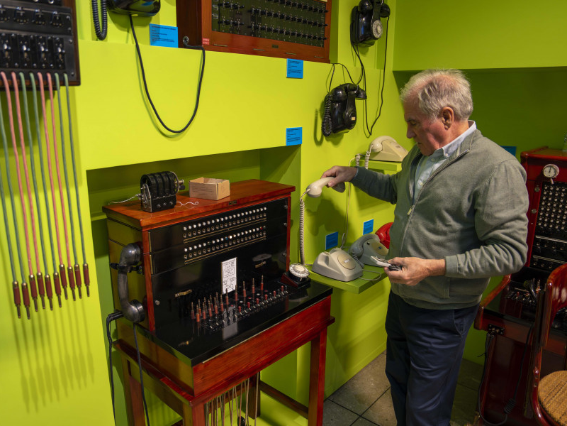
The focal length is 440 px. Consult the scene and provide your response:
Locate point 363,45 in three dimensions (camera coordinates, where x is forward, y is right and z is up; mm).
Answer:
(2609, 469, 988)

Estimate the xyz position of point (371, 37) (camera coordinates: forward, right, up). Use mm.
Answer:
(2491, 495, 982)

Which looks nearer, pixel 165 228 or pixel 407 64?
pixel 165 228

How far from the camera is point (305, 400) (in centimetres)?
263

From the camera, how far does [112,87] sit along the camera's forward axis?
4.80 feet

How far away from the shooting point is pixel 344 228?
2.72 m

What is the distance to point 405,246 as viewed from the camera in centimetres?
181

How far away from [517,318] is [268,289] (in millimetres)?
1166

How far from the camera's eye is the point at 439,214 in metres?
1.71

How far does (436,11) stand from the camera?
260 centimetres

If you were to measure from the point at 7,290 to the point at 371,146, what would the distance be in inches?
79.3

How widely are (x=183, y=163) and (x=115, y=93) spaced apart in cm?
62

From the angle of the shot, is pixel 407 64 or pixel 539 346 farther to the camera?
pixel 407 64

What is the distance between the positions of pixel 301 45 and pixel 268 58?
31cm

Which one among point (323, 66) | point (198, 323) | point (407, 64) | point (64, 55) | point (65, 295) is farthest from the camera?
point (407, 64)

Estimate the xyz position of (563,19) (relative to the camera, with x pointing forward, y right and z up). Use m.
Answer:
(2.21, 1.38, 0.95)

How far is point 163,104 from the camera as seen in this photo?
63.7 inches

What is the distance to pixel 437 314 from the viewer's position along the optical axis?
5.89 ft

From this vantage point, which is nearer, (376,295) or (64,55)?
(64,55)

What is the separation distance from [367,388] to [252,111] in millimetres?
1965

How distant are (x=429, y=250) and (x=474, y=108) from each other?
5.64 feet

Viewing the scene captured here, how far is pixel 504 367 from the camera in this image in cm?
242

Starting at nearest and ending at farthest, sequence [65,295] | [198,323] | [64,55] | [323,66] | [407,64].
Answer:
1. [64,55]
2. [65,295]
3. [198,323]
4. [323,66]
5. [407,64]
